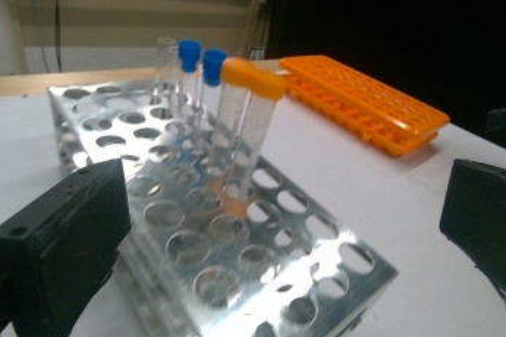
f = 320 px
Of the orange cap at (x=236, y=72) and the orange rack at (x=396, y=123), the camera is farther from the orange rack.
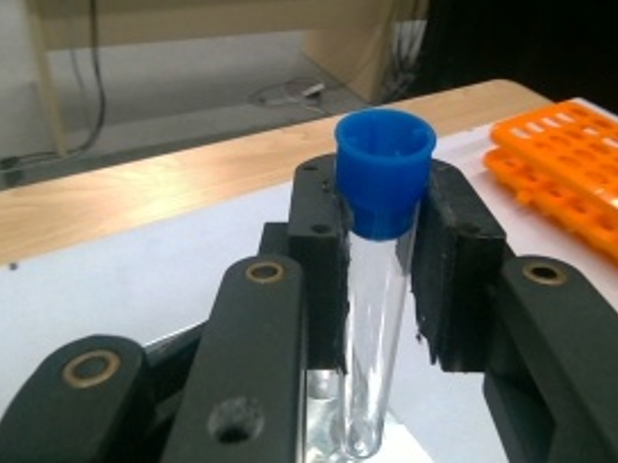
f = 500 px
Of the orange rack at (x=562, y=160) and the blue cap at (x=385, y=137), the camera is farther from the orange rack.
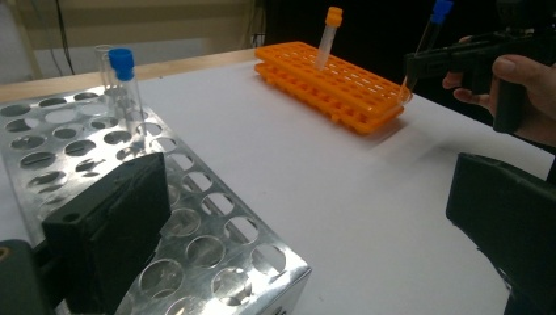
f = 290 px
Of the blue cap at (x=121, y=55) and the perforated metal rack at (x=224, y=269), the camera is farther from the blue cap.
